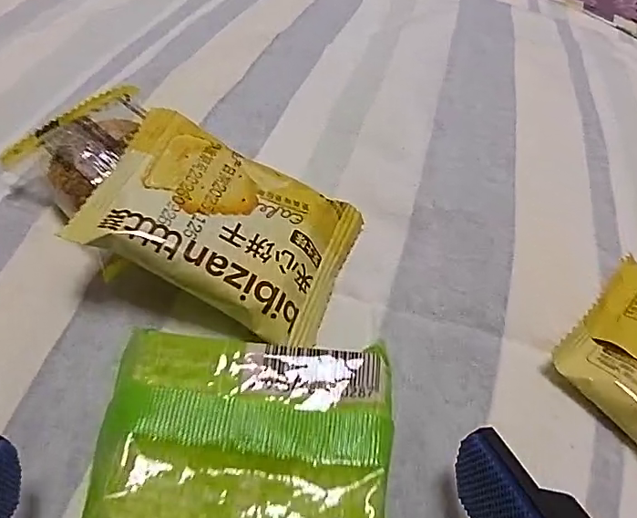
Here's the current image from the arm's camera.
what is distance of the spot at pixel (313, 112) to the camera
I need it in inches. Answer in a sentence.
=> The spot at pixel (313, 112) has a depth from the camera of 8.6 in.
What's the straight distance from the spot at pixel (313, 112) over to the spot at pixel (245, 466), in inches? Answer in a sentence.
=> The actual distance between the spot at pixel (313, 112) and the spot at pixel (245, 466) is close to 6.0 in.
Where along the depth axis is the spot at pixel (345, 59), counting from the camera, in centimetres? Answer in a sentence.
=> The z-distance from the camera to the spot at pixel (345, 59) is 25.2 cm.
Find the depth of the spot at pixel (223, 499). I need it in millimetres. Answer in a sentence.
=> The spot at pixel (223, 499) appears at a camera distance of 99 mm.
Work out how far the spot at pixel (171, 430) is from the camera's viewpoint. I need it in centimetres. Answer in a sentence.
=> Relative to the camera, the spot at pixel (171, 430) sits at a depth of 10.6 cm.
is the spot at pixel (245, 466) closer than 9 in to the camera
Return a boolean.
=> True
